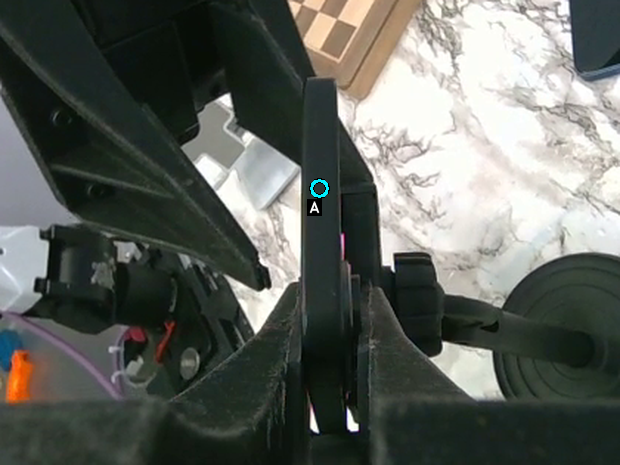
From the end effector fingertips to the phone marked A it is 38 millimetres.
